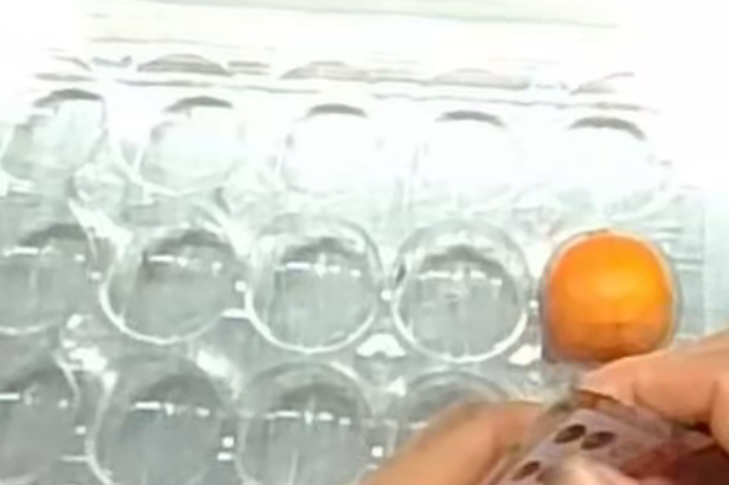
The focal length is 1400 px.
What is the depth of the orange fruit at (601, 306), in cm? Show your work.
Endpoints: (541, 297), (677, 297)
Real span ≈ 4.2 cm
Apparent span = 677 - 541 = 136 px
Distance from the camera = focal length * real span / apparent span = 1400 * 4.2 / 136 = 43.2 cm
